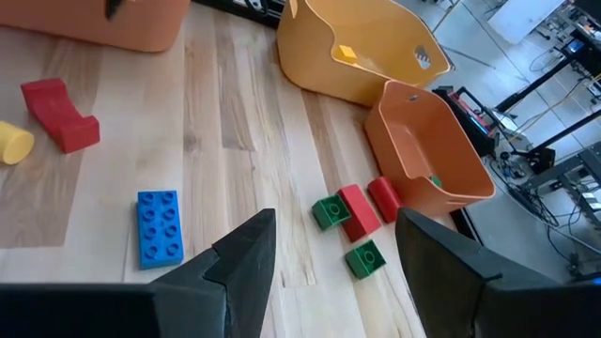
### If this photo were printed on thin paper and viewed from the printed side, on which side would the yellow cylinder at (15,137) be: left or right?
Left

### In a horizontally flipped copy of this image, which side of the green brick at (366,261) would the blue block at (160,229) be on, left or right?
Right

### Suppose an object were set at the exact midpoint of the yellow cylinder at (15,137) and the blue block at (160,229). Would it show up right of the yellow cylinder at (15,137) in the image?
Yes

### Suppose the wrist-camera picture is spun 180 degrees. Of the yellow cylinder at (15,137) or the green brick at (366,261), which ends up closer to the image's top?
The green brick

